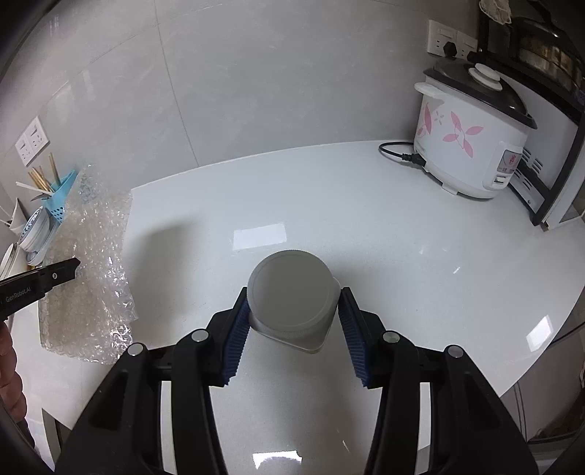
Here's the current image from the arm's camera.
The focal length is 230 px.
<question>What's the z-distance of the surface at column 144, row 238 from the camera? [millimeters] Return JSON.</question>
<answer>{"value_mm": 333}</answer>
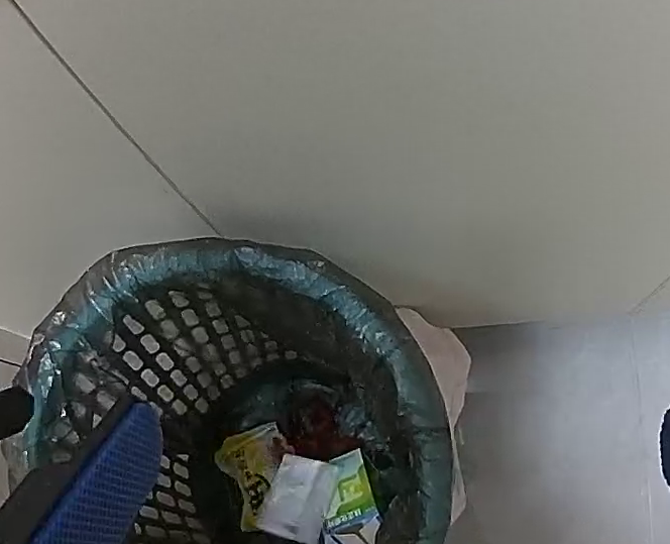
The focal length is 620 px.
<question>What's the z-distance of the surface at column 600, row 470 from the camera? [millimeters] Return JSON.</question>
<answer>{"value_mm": 762}</answer>
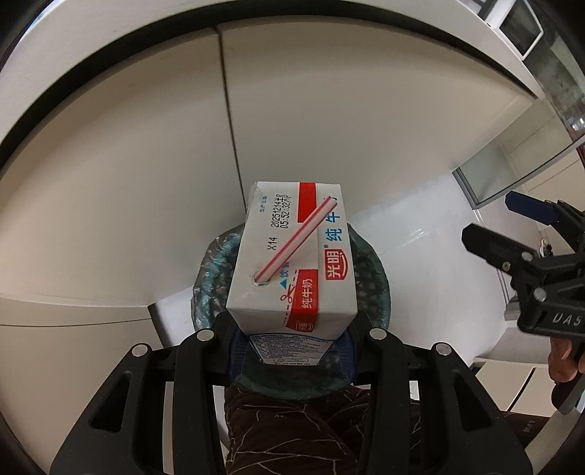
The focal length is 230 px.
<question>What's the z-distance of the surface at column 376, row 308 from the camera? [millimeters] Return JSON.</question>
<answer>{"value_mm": 335}</answer>
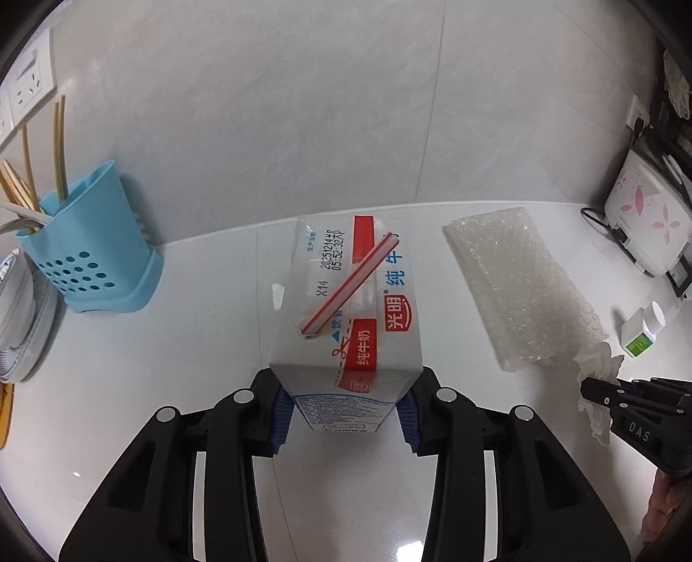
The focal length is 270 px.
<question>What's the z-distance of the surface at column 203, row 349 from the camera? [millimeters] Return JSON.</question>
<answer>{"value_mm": 193}</answer>
